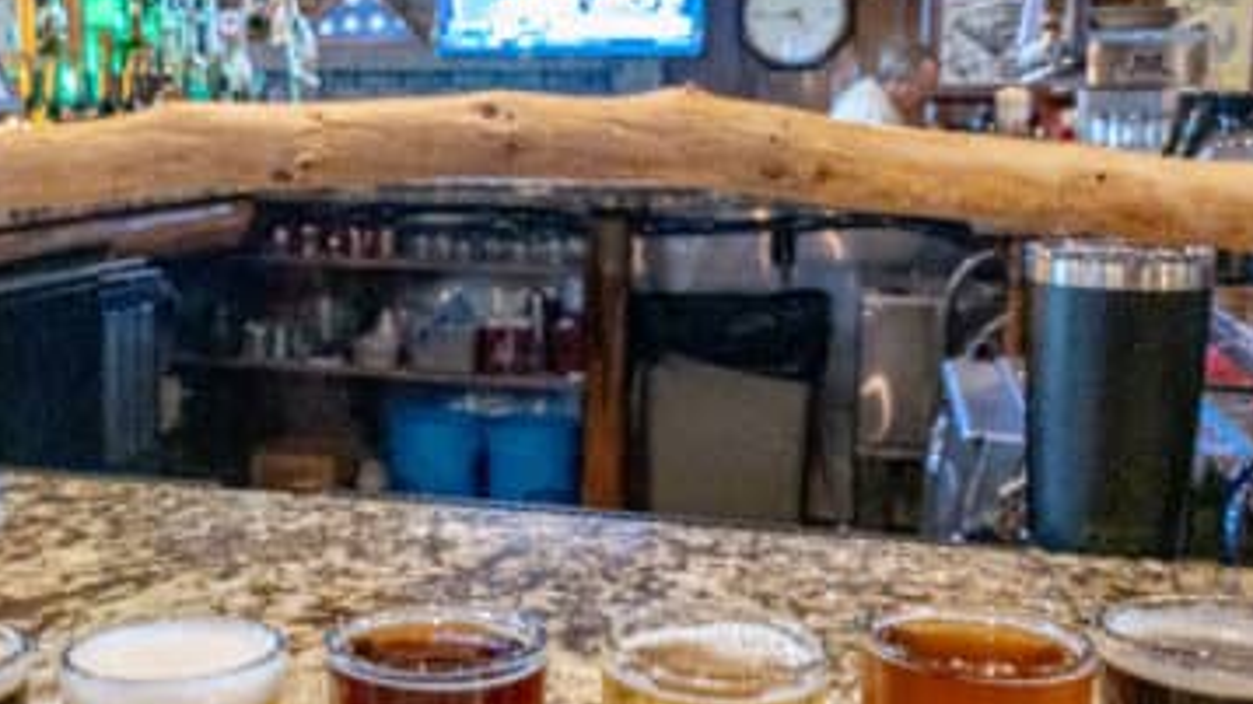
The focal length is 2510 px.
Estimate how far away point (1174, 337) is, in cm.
121.7
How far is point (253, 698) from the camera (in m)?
0.86
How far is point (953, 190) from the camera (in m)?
0.88
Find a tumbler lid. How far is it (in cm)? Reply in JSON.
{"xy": [1118, 264], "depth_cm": 122.1}
